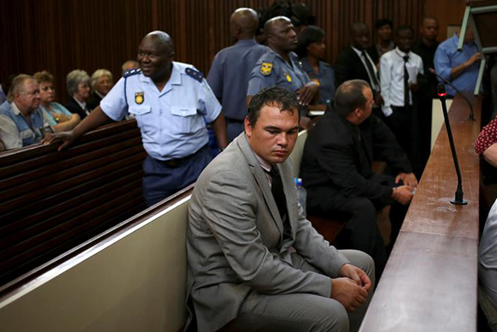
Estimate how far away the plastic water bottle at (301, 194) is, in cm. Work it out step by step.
Edge pixels: (299, 177), (305, 215)
Real span ≈ 23.9 cm
Span in pixels = √((305 - 299)² + (215 - 177)²) = 38 px
Focal length ≈ 660 px
Depth = focal length × real span / span in pixels = 660 × 23.9 / 38 = 415.1 cm
